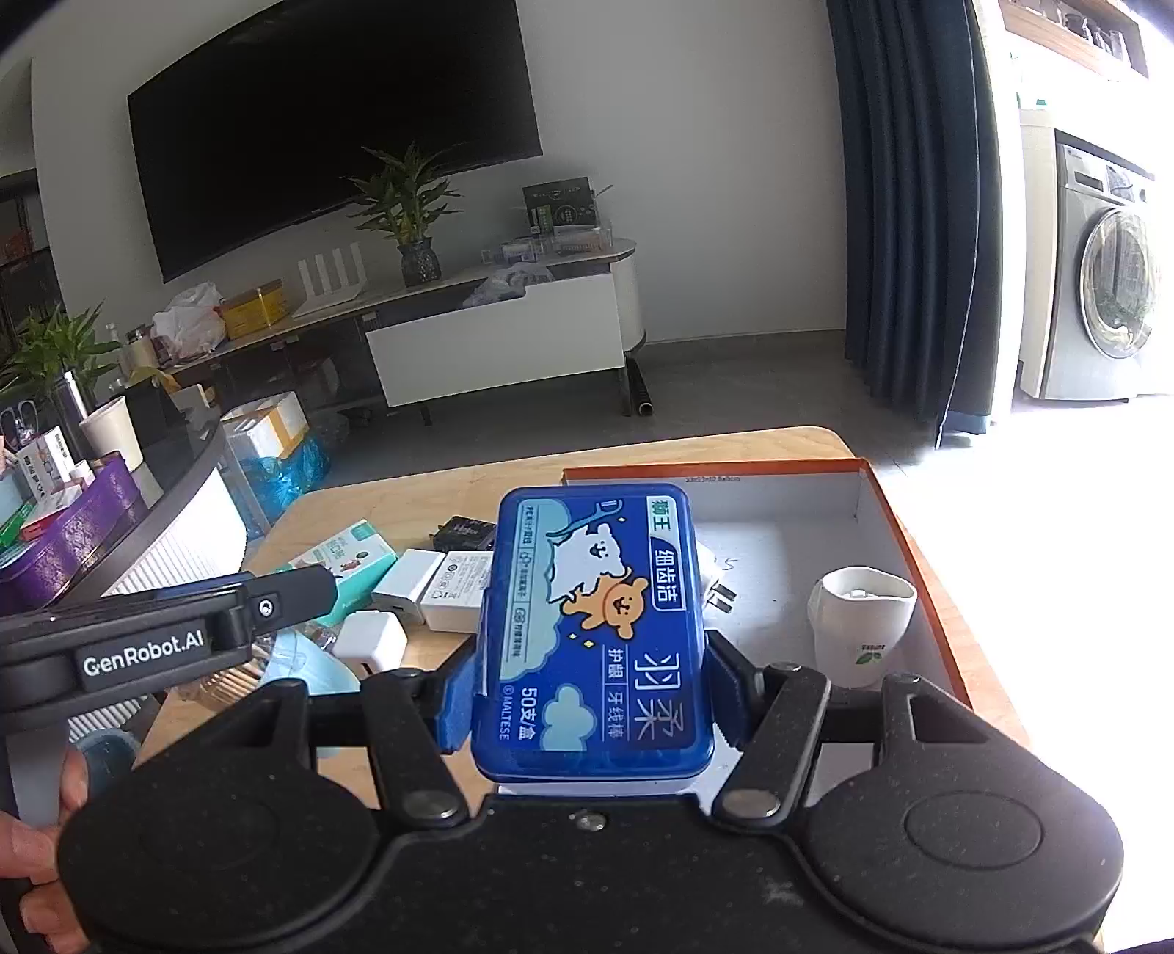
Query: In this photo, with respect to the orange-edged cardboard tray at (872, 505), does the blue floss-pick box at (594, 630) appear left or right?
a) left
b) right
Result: a
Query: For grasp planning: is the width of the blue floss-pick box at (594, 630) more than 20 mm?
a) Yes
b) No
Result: a
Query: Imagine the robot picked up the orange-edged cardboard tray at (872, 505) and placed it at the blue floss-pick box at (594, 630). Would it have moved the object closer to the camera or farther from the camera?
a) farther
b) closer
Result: b
